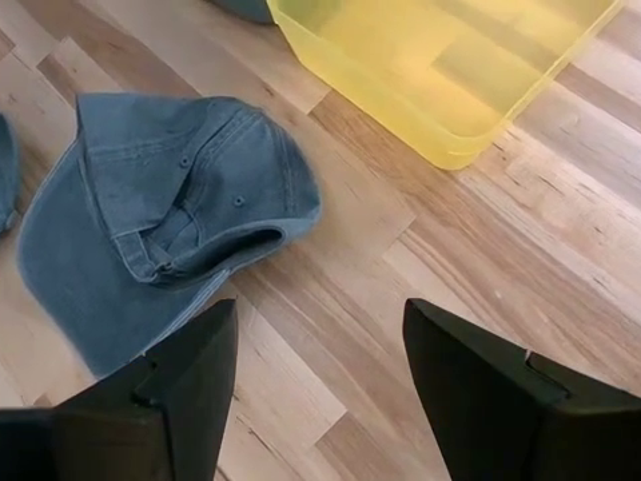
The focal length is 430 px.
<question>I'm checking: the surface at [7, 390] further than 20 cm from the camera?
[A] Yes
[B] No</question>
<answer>A</answer>
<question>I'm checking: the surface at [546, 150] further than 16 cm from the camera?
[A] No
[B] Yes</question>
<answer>B</answer>
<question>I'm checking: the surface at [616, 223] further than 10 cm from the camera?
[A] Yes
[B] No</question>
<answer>A</answer>
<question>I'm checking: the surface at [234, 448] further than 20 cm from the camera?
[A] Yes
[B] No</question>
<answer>A</answer>
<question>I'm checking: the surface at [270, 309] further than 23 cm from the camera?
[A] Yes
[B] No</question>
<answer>A</answer>
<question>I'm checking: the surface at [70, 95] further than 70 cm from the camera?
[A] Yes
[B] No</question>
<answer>B</answer>
